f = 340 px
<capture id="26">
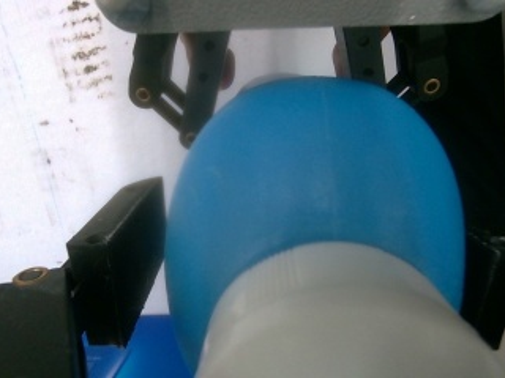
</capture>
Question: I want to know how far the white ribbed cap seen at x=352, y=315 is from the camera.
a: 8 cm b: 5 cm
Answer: b

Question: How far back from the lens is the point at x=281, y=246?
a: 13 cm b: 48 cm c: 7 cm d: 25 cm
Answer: c

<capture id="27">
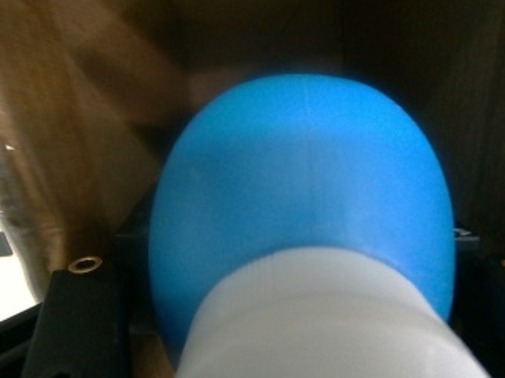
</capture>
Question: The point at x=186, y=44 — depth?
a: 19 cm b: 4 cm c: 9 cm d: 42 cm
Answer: a

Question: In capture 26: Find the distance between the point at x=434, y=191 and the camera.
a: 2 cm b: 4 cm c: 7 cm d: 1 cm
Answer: c

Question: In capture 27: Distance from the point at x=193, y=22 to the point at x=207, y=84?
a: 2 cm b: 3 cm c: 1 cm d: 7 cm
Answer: b

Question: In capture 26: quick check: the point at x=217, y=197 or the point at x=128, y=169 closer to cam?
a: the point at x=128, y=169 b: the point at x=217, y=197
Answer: b

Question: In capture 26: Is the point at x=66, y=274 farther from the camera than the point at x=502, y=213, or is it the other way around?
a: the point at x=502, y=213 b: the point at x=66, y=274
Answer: a

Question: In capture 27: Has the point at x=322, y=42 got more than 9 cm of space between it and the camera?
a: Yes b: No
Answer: a

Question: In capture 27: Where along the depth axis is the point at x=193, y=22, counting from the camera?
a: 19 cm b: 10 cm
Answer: a

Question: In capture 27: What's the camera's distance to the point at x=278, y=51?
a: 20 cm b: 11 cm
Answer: a

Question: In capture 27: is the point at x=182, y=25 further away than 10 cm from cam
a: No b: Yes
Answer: b

